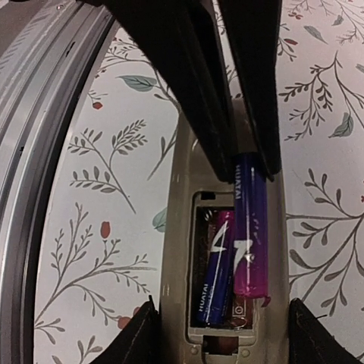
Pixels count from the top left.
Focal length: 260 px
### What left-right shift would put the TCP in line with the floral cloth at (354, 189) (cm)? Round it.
7 cm right.

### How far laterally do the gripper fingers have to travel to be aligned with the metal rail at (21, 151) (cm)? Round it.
14 cm left.

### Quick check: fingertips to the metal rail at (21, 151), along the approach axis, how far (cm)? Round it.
About 7 cm.

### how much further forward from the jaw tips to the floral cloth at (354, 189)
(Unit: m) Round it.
About 0.05 m.

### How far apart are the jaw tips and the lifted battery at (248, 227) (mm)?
About 46 mm.

